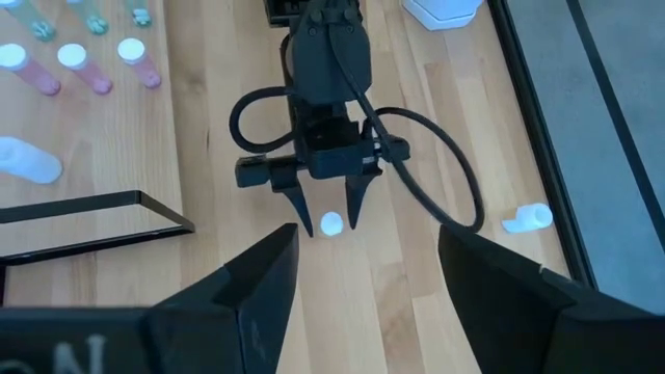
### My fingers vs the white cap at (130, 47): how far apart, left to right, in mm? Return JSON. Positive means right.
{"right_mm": -226}

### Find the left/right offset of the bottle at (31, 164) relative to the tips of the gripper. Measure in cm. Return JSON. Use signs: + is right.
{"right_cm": -31.0}

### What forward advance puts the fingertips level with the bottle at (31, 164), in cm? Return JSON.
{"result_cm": 22.0}

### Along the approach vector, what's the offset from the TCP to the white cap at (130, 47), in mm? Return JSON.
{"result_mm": 288}

